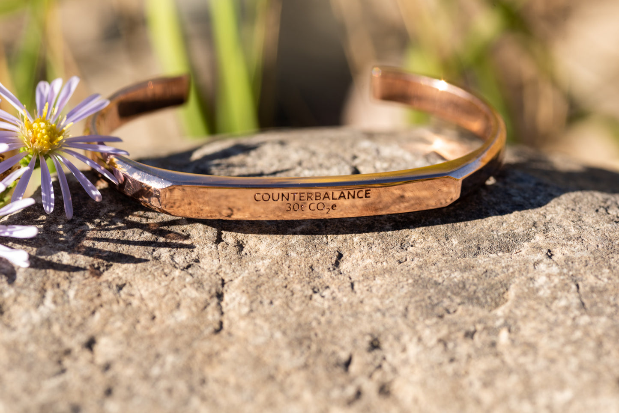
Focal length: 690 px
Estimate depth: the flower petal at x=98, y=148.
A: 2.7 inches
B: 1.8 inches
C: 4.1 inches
C
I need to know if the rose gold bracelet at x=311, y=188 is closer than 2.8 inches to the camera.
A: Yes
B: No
B
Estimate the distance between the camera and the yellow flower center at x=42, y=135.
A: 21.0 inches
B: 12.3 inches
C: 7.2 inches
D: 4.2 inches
D
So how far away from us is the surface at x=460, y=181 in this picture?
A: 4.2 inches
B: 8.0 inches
A
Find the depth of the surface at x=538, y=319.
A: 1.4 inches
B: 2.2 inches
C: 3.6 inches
C
